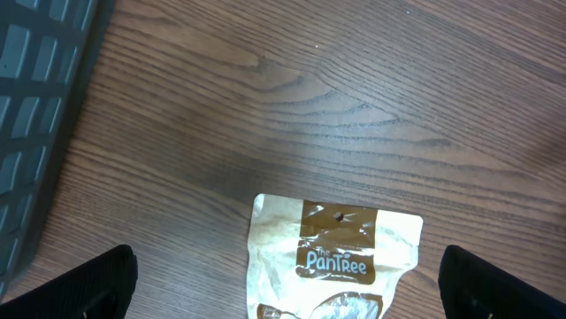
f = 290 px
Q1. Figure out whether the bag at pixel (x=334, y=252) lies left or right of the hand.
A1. right

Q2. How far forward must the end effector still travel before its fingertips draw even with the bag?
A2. 134 millimetres

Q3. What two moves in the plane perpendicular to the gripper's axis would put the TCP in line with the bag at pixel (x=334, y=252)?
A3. 49 millimetres to the right / 123 millimetres down

